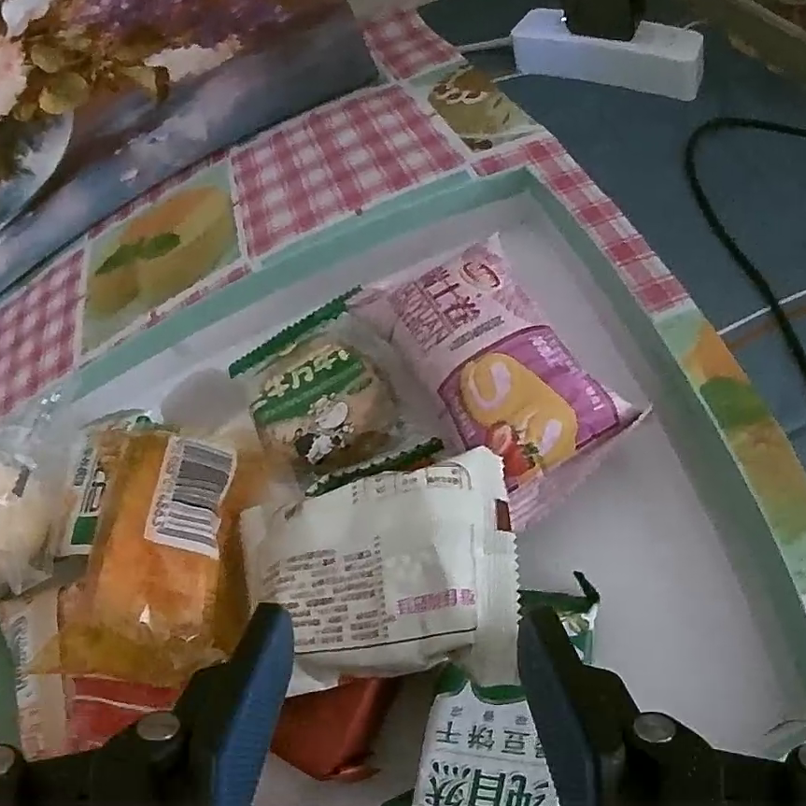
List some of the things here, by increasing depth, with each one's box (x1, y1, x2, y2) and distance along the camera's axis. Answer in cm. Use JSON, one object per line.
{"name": "white snack packet", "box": [241, 447, 518, 695], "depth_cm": 14.2}
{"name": "orange bread package", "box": [32, 426, 270, 689], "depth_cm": 14.9}
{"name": "red snack packet", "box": [271, 678, 399, 782], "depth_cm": 14.9}
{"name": "pink snack packet", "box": [353, 234, 640, 530], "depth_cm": 16.6}
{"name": "green white snack packet", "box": [229, 289, 442, 495], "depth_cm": 20.0}
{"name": "green white snack packet", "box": [52, 410, 155, 559], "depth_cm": 20.2}
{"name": "white power strip", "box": [511, 8, 704, 101], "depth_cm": 23.5}

